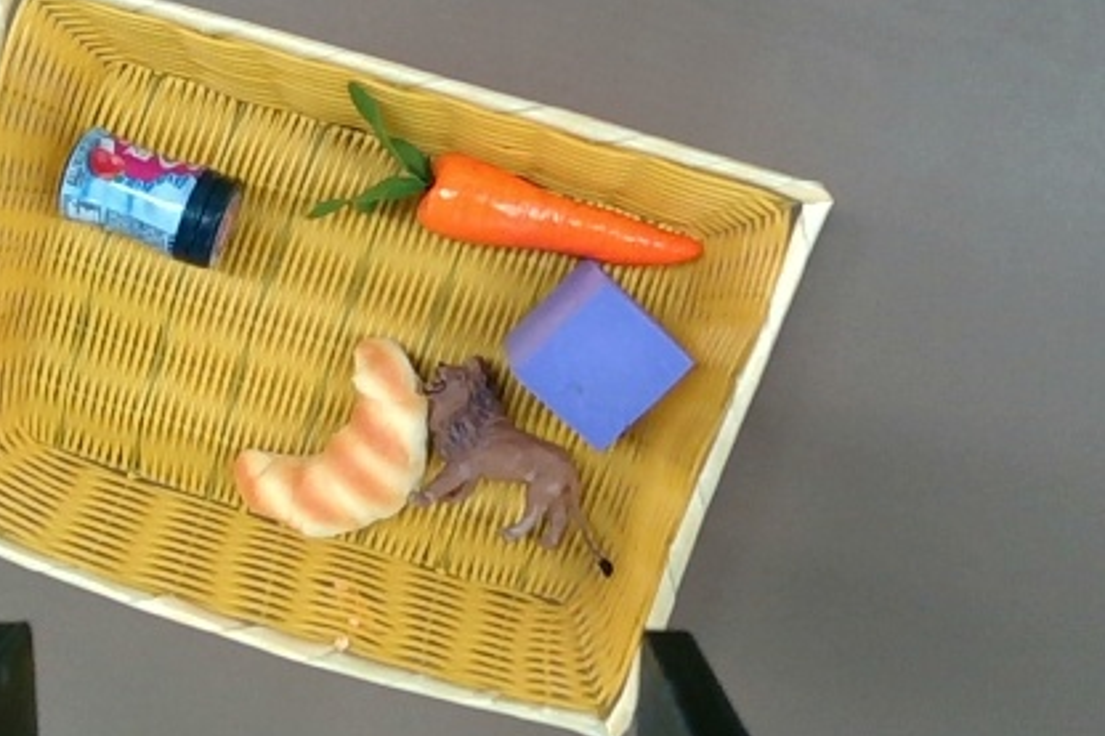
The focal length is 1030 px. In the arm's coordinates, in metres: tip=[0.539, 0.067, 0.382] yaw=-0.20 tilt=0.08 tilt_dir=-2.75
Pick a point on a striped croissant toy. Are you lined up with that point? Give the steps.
Striped croissant toy: at (330, 492)
Spot straight below the gripper: (437, 276)
Error right in the picture ≈ -0.054 m
Error up in the picture ≈ -0.106 m
Picture right, in the arm's axes = (cos(yaw), sin(yaw)) = (cos(-0.20), sin(-0.20)) = (0.980, -0.199)
Picture up, in the arm's axes = (-sin(yaw), cos(yaw)) = (0.199, 0.980)
Move = error right · picture right + error up · picture up = -0.054 · (0.980, -0.199) + (-0.106) · (0.199, 0.980) = (-0.074, -0.093) m
Target = tip + move = (0.539, 0.067) + (-0.074, -0.093) = (0.465, -0.026) m
Distance to move = √((-0.074)² + (-0.093)²) = 0.119 m
Lined up (within 0.02 m)? 0.119 ≥ 0.02, so no
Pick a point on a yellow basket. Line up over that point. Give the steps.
Yellow basket: at (99, 373)
Spot straight below the gripper: (437, 276)
Error right in the picture ≈ -0.184 m
Error up in the picture ≈ -0.053 m
Picture right, in the arm's axes = (cos(yaw), sin(yaw)) = (cos(-0.20), sin(-0.20)) = (0.980, -0.199)
Picture up, in the arm's axes = (-sin(yaw), cos(yaw)) = (0.199, 0.980)
Move = error right · picture right + error up · picture up = -0.184 · (0.980, -0.199) + (-0.053) · (0.199, 0.980) = (-0.191, -0.015) m
Target = tip + move = (0.539, 0.067) + (-0.191, -0.015) = (0.348, 0.052) m
Distance to move = √((-0.191)² + (-0.015)²) = 0.192 m
Lined up before moving (within 0.02 m)? 0.192 ≥ 0.02, so no
